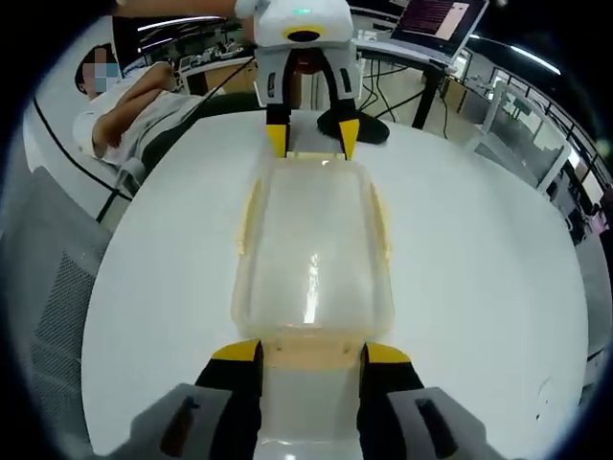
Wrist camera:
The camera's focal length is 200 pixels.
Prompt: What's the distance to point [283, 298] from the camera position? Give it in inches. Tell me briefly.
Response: The distance from the camera to point [283, 298] is 5.3 inches.

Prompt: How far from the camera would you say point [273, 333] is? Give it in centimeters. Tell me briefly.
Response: In this image, the depth of point [273, 333] is roughly 11.3 centimeters.

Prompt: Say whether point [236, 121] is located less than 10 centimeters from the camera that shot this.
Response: No.

